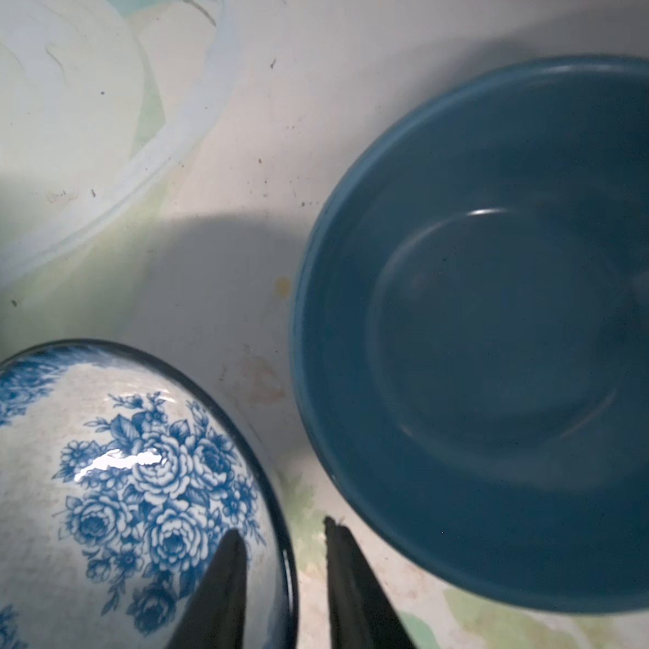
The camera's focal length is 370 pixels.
Q1. How far does the plain blue bowl at (544, 341) sit from the gripper fingertips?
A1. Approximately 3.9 inches.

Q2. Work out how far the gripper fingertips are from the blue-floral bowl at (94, 474).
A2. 2.7 inches in a straight line.

